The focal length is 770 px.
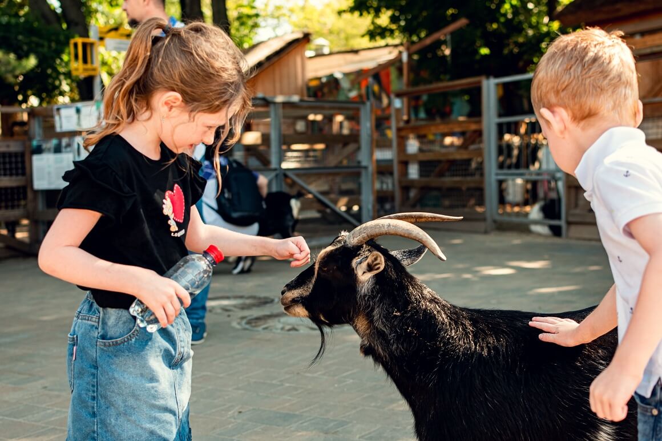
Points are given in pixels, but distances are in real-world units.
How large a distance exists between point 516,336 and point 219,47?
1612mm

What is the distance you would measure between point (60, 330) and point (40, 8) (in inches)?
501

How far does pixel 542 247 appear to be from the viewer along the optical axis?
11.4 meters

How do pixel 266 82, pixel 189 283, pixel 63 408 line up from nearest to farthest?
pixel 189 283, pixel 63 408, pixel 266 82

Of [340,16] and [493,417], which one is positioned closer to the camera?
[493,417]

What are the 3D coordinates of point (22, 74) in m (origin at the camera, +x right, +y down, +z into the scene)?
(-7.23, -3.42, 18.12)

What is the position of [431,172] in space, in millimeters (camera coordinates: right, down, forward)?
(1898, -919, 14656)

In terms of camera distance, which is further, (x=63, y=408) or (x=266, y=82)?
(x=266, y=82)

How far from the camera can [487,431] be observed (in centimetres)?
293

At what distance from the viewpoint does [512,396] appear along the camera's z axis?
296cm

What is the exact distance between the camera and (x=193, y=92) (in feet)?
8.61

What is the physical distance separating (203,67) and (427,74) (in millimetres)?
17129

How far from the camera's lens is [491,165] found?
1336 cm

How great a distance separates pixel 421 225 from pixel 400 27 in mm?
6562

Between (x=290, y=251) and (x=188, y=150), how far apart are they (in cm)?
60

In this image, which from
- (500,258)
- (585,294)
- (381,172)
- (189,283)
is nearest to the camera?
(189,283)

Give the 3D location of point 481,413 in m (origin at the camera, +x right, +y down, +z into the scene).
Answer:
(0.57, 0.73, 2.94)

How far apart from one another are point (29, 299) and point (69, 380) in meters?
6.39

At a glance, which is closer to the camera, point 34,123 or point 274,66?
point 34,123

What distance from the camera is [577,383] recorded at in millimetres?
2934

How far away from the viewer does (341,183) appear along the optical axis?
12188 millimetres

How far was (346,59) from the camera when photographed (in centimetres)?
2408

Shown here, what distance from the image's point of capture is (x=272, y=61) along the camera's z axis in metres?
19.9
